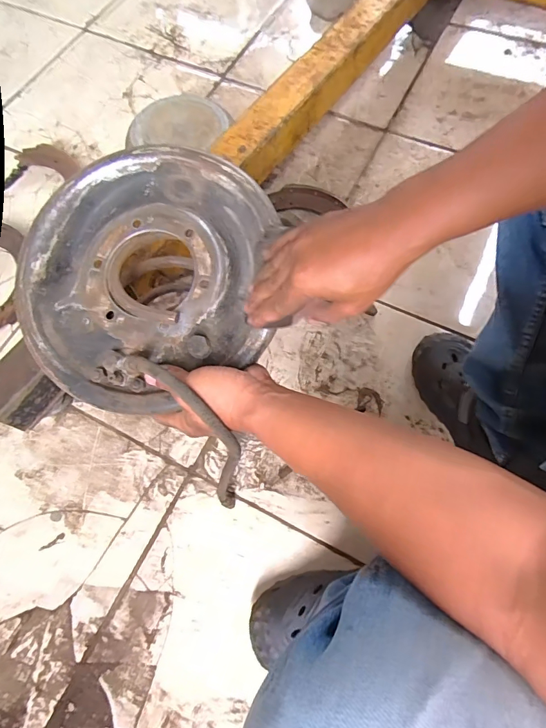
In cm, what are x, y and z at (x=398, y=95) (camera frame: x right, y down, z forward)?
(27.9, -59.9, 92.5)

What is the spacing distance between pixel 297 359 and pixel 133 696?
512 millimetres

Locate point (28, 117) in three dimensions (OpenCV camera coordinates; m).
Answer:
(-0.525, -0.528, 0.890)

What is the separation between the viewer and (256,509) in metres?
0.609

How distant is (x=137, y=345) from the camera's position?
0.400 m

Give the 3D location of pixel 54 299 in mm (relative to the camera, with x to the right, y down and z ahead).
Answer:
(-220, -64, 418)

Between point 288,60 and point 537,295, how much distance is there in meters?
0.870

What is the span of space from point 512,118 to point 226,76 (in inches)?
35.12

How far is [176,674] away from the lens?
53.7 centimetres

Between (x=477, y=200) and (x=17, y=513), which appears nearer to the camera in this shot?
(x=477, y=200)

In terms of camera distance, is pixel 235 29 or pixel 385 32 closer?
pixel 385 32

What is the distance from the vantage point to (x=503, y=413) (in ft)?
1.573

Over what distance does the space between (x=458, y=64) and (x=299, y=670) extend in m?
1.323

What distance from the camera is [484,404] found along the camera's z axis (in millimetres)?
509

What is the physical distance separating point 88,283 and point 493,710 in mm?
431

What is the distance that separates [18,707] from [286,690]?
0.559 m

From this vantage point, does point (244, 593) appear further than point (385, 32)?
No

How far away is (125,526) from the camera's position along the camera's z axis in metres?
0.600

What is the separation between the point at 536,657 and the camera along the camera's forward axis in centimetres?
17.4

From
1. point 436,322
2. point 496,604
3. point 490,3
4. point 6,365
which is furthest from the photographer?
point 490,3

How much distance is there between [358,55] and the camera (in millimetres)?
748

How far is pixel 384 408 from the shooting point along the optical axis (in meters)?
0.660

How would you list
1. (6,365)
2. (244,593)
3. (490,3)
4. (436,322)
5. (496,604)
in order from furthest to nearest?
(490,3) > (436,322) > (244,593) > (6,365) > (496,604)
